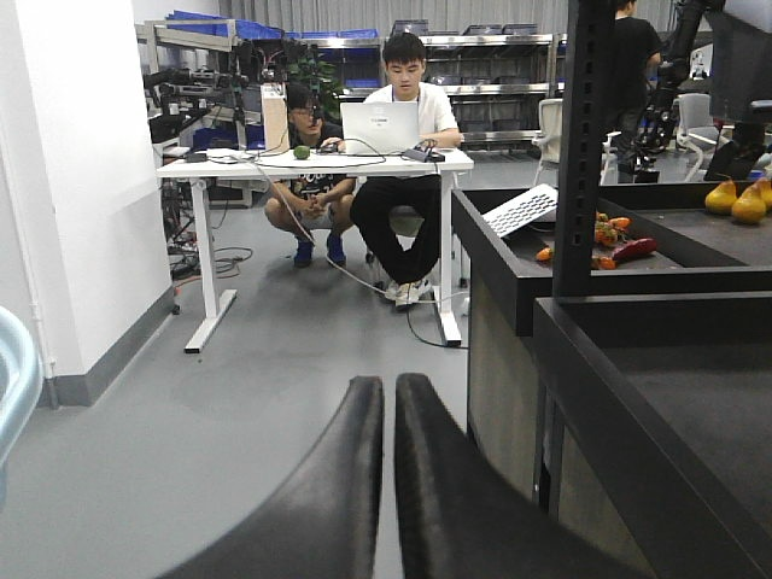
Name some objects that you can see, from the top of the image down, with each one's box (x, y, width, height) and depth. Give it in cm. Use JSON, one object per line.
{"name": "white laptop", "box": [340, 101, 81, 55], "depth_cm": 243.7}
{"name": "green avocado", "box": [293, 145, 17, 15], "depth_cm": 243.2}
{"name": "white desk", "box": [157, 150, 317, 203], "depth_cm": 226.0}
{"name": "yellow pear", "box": [704, 179, 33, 36], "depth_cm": 153.5}
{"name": "white keyboard", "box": [482, 183, 75, 55], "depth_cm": 142.4}
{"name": "yellow pear", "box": [731, 186, 36, 38], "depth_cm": 144.4}
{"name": "orange vegetable", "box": [609, 217, 22, 13], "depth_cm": 136.5}
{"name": "red chili pepper", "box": [610, 238, 47, 24], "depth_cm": 123.3}

